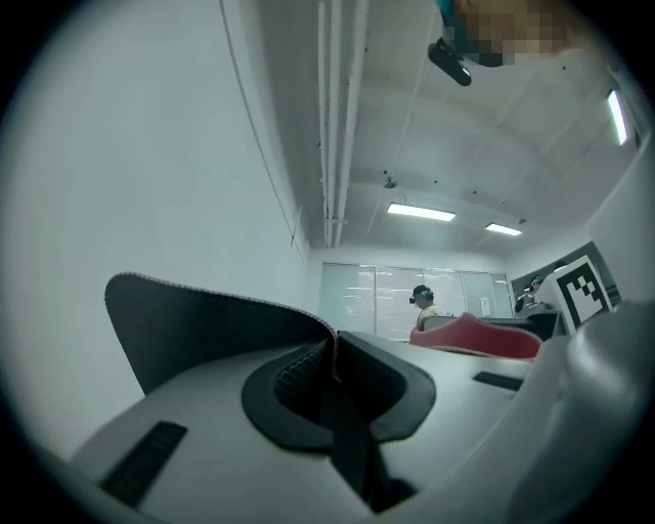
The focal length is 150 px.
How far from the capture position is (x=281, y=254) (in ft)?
4.863

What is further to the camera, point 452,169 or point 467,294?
point 467,294

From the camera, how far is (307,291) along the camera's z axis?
297.0 cm

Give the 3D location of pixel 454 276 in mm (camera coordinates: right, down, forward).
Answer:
(2946, 424, 2985)

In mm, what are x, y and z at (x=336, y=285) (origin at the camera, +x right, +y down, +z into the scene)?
(161, 529, 3055)

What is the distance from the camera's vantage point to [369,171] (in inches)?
96.28

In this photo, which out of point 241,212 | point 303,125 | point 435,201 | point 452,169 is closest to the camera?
point 241,212

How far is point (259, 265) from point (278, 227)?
0.479m

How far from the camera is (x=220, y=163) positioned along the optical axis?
0.516 m

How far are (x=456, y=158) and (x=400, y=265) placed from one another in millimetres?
2313

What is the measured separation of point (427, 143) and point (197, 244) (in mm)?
2915

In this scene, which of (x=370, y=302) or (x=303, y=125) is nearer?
(x=303, y=125)

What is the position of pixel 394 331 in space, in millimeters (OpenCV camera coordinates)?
(1289, 1411, 2702)

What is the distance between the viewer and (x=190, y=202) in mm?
411

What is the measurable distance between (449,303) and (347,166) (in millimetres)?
3377

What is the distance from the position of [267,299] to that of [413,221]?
3.722m

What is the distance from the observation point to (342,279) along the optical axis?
309.7 centimetres

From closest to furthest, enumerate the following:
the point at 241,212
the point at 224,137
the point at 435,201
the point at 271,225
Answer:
1. the point at 224,137
2. the point at 241,212
3. the point at 271,225
4. the point at 435,201

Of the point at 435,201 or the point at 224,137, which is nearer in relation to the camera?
the point at 224,137

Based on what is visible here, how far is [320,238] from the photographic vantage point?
3.428 metres

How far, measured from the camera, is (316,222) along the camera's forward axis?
348.1cm

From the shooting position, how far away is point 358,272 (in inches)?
124.27

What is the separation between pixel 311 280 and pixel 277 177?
2.205 m
